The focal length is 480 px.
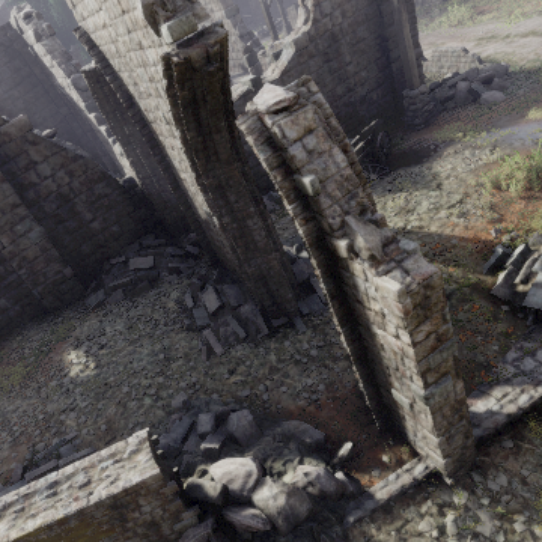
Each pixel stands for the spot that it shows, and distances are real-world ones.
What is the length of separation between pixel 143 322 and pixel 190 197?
346 cm

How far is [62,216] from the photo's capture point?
1393cm

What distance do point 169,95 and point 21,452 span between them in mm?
7550

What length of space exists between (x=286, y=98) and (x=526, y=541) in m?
6.62

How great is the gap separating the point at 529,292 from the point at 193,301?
23.1 ft

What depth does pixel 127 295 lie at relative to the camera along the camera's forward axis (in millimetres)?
13608

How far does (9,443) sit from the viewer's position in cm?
957

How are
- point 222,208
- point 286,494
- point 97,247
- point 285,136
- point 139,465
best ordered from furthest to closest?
point 97,247
point 222,208
point 286,494
point 139,465
point 285,136

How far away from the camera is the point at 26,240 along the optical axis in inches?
525

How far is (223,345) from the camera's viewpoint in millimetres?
10374

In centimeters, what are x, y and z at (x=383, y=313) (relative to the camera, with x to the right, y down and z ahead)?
(132, 54, 585)

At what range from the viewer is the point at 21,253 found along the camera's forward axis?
43.9 ft

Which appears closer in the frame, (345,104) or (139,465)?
(139,465)

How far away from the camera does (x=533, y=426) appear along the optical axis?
24.7 feet

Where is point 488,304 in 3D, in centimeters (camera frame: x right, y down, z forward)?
(411, 70, 955)

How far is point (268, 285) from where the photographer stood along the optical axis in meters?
9.85

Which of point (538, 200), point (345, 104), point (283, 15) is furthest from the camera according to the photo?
point (283, 15)

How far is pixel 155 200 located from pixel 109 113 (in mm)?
2656

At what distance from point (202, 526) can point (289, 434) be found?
2185 mm

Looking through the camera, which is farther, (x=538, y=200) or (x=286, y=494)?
(x=538, y=200)

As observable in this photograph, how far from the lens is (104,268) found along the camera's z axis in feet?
48.7

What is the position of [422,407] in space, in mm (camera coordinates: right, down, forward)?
(2001, 1842, 6449)

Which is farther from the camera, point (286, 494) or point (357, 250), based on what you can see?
point (286, 494)
